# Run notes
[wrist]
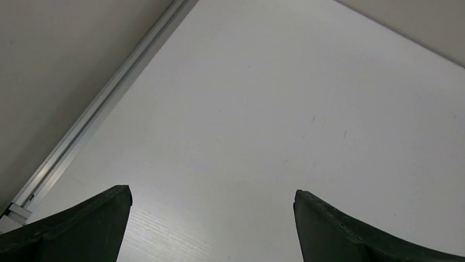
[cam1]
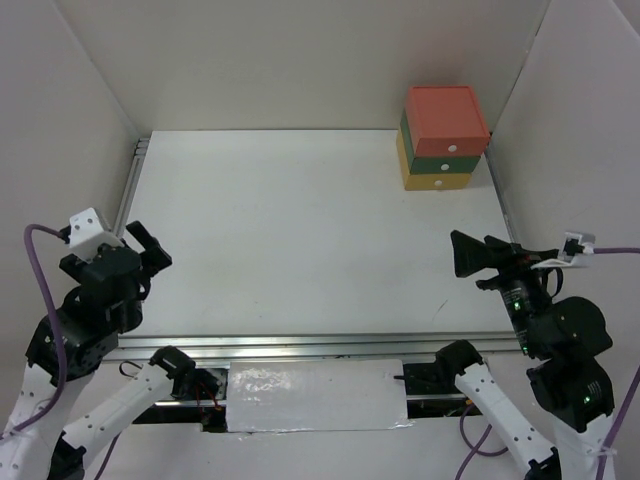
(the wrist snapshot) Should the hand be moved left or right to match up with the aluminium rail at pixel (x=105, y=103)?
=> left
